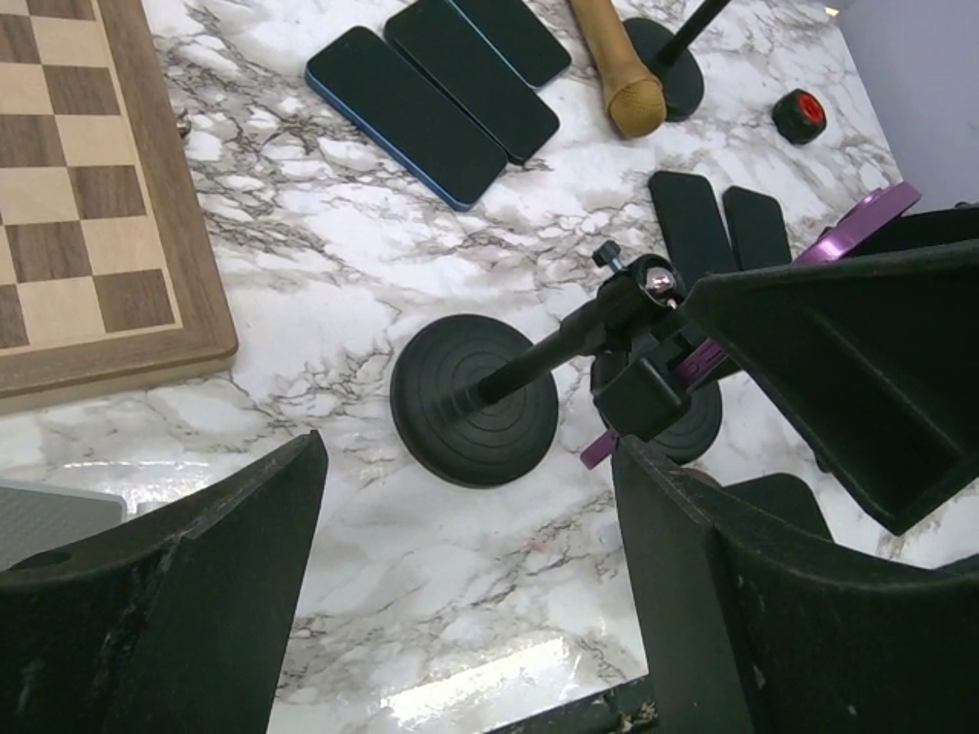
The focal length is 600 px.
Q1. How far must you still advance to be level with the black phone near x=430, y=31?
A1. Looks like 41.9 cm.

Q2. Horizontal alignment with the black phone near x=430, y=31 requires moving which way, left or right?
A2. My answer: left.

